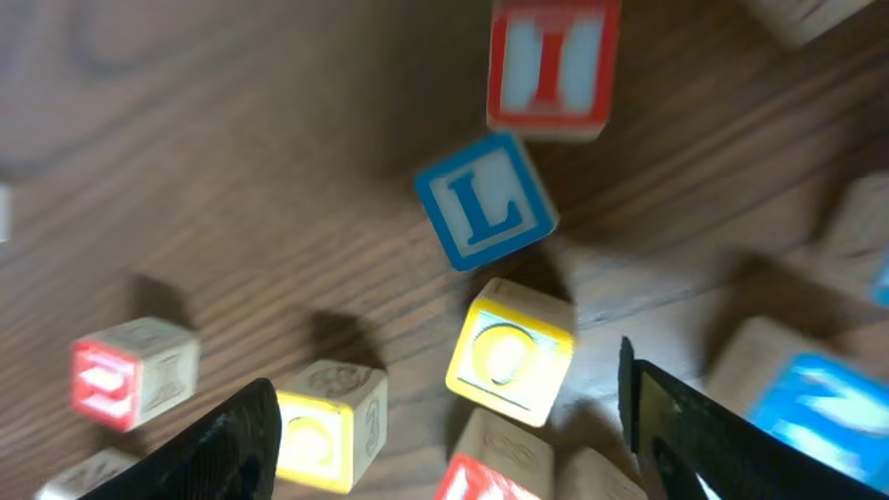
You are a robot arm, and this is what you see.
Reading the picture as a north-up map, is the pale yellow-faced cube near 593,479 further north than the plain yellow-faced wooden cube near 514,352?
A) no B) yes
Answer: A) no
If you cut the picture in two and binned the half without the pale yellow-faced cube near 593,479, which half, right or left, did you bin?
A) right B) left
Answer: B) left
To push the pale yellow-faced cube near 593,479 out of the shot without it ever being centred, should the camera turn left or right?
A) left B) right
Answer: A) left
